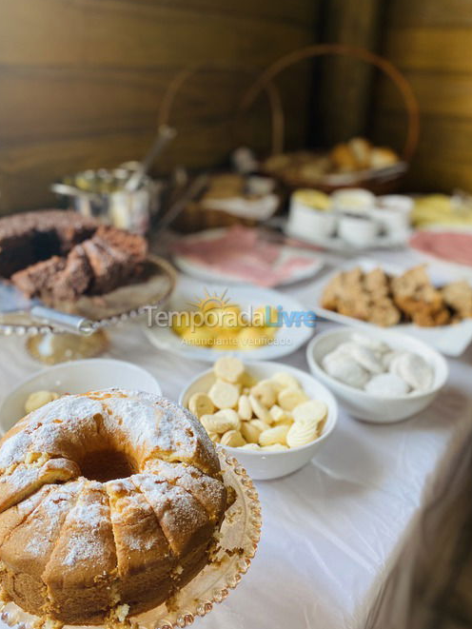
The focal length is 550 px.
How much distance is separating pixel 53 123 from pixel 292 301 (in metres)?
0.75

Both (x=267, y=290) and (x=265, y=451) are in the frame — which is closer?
(x=265, y=451)

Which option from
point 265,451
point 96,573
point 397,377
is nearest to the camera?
point 96,573

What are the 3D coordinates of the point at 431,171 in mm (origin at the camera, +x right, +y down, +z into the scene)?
(818, -597, 2319)

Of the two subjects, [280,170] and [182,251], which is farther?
[280,170]

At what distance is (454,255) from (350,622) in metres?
1.04

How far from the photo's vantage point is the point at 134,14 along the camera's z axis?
1445 millimetres

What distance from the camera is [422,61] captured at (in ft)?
7.20

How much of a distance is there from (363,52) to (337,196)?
19.6 inches

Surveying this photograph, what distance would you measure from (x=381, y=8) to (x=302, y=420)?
2.04 m

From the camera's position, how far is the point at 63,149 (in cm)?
139

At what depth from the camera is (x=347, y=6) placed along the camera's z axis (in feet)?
6.95

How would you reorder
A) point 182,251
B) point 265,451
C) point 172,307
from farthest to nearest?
point 182,251
point 172,307
point 265,451

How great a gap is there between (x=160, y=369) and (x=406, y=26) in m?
1.94

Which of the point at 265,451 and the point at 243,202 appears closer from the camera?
the point at 265,451

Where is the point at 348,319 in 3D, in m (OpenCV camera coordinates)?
(0.21, 0.01, 1.03)

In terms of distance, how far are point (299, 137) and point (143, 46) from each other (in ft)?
3.32

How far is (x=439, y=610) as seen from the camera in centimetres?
111

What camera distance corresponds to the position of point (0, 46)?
116 centimetres

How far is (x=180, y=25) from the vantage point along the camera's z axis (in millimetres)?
1596

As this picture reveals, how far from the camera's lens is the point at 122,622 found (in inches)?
17.2

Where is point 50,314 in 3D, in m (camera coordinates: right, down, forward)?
(-0.26, 0.00, 0.79)

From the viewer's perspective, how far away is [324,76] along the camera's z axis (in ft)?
7.42
